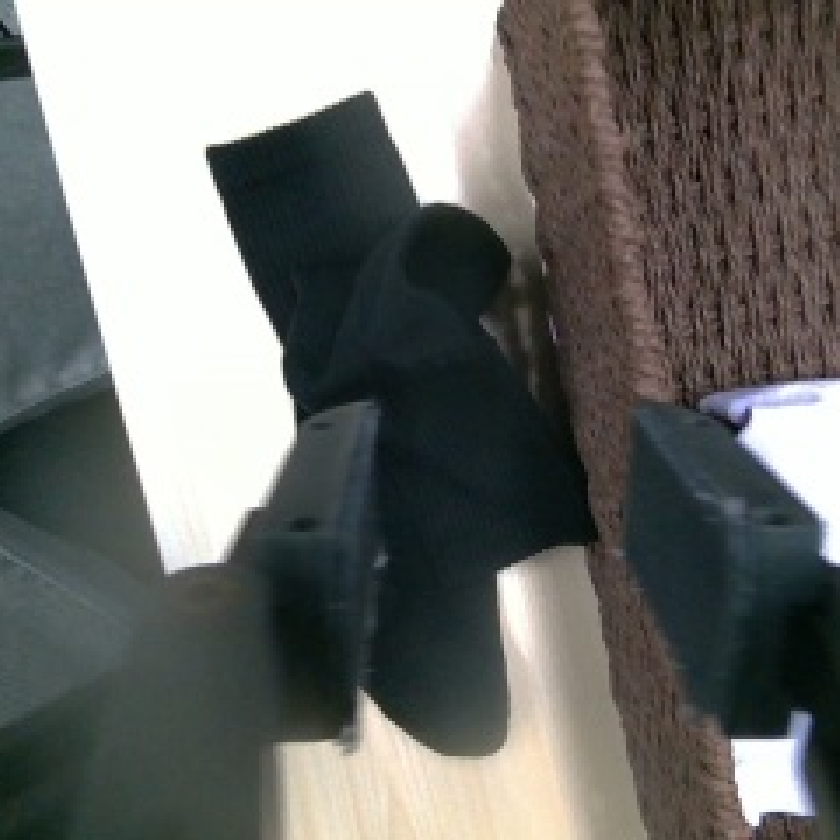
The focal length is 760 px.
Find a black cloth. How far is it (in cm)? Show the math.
Position in the image: (491, 467)
Edges: (332, 107), (506, 687)
Size in pixels = √((506 − 332)² + (687 − 107)²) = 606 px
Physical size ≈ 24.3 cm
Depth = focal length × physical size / size in pixels = 760 × 24.3 / 606 = 30.5 cm
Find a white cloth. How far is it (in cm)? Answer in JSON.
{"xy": [838, 432], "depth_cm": 26.9}
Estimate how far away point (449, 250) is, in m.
0.262
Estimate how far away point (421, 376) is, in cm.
25.0
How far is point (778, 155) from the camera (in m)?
0.294
